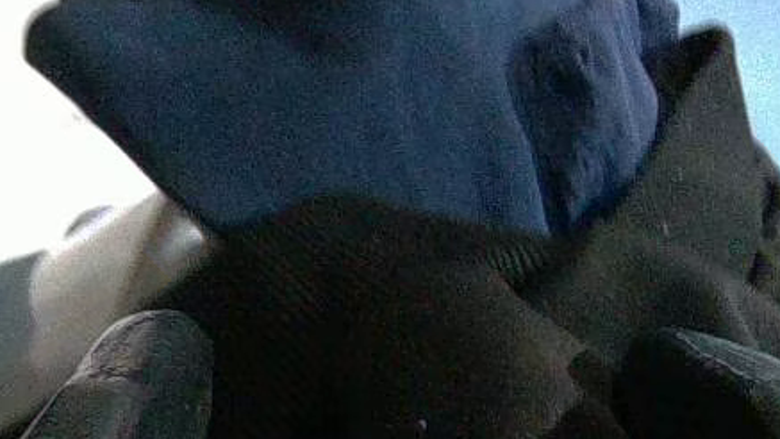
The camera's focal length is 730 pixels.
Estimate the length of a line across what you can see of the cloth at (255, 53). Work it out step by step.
Physical size ≈ 14.6 cm
Edges: (27, 51), (636, 58)
Size in the image = √((636 - 27)² + (58 - 51)²) = 609 px
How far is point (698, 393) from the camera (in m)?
0.085
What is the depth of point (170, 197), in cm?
13.9
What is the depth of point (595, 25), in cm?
17.9
